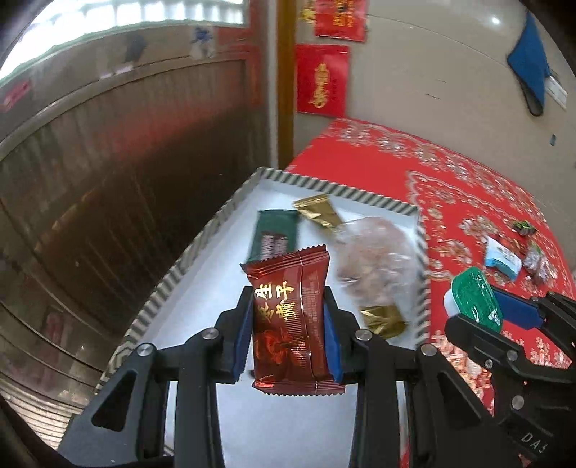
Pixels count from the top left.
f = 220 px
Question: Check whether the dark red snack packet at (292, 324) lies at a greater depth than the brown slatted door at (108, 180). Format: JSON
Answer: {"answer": false}

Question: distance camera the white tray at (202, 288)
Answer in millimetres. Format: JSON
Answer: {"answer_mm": 205}

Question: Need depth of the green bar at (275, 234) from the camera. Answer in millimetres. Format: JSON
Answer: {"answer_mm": 237}

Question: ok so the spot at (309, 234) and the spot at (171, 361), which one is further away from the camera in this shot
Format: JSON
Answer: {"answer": "spot at (309, 234)"}

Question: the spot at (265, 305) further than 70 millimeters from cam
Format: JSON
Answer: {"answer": true}

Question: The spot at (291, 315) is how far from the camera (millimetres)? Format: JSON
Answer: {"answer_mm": 101}

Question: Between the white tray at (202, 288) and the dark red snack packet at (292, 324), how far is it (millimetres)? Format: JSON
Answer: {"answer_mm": 136}

